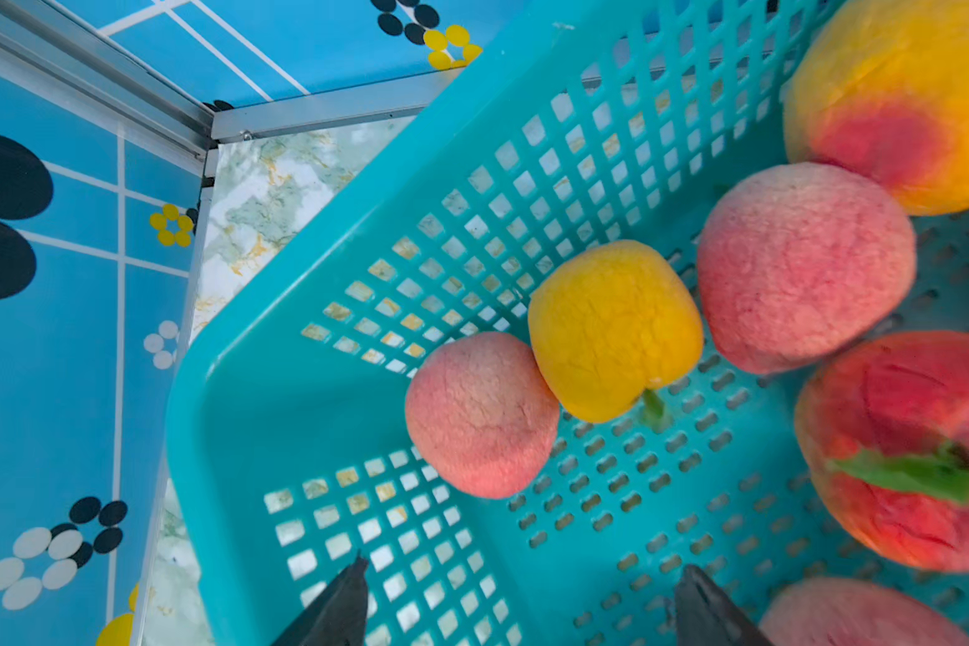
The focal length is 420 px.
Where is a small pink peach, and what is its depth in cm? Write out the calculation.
Position in the image: (481, 414)
Edges: (446, 344), (520, 490)
Apparent span = sqrt((520 - 446)**2 + (490 - 344)**2) = 164 px
True span ~ 6.2 cm
Distance = focal length * true span / apparent span = 420 * 6.2 / 164 = 15.9 cm
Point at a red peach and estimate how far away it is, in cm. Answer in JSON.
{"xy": [943, 453], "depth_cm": 11.1}
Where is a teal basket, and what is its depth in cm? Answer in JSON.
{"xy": [232, 401], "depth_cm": 13.7}
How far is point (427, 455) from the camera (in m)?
0.17
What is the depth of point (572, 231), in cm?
17.9
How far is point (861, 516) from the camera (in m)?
0.12
